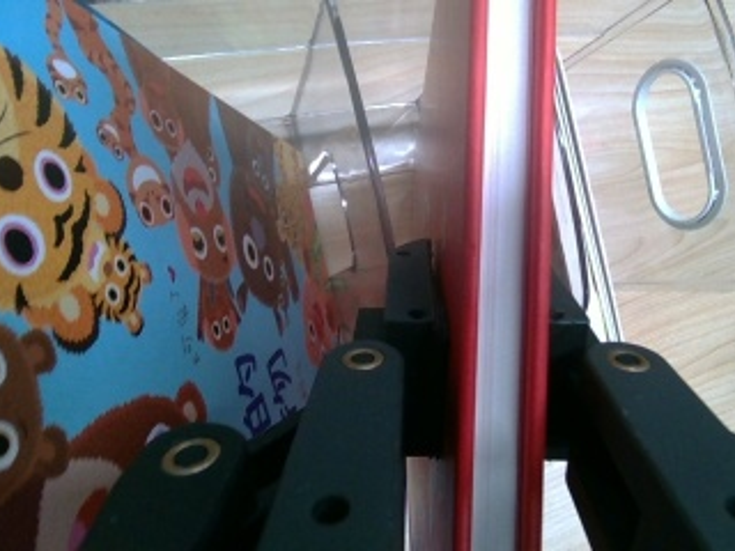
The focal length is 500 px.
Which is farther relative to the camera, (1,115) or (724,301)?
(724,301)

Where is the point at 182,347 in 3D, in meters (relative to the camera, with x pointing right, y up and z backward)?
(-0.041, -0.016, -0.116)

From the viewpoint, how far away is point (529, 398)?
0.067m

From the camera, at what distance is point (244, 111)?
293 millimetres

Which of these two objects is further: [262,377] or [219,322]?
[262,377]

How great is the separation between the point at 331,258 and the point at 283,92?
0.102 m

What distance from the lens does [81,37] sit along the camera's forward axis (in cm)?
10.4

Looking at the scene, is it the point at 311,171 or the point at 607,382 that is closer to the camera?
the point at 607,382

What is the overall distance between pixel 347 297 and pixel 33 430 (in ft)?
0.696

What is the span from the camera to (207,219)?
0.144m

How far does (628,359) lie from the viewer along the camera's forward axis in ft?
0.236

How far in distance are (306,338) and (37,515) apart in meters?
0.144

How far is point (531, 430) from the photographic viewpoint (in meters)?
0.067

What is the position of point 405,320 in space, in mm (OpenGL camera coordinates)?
(6, -7, -81)

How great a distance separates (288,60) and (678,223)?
236 mm

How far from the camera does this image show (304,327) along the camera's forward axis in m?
0.215

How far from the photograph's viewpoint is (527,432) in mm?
67
